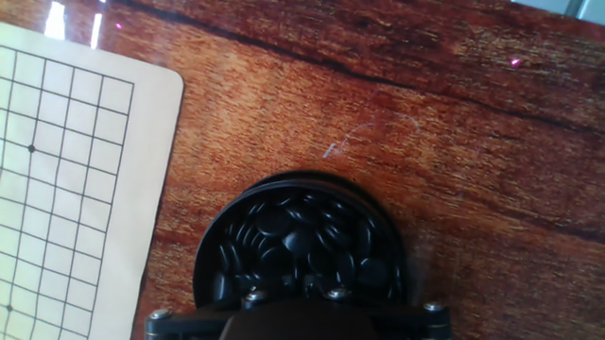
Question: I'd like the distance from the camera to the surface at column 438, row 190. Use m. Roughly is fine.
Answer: Roughly 0.28 m

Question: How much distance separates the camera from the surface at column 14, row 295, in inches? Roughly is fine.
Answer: Roughly 13 in

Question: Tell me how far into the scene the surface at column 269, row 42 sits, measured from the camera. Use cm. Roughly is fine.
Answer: Roughly 28 cm

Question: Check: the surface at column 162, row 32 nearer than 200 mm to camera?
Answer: No

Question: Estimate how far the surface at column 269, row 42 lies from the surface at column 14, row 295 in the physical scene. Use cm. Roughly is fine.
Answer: Roughly 29 cm

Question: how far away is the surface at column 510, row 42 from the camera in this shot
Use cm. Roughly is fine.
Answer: Roughly 26 cm

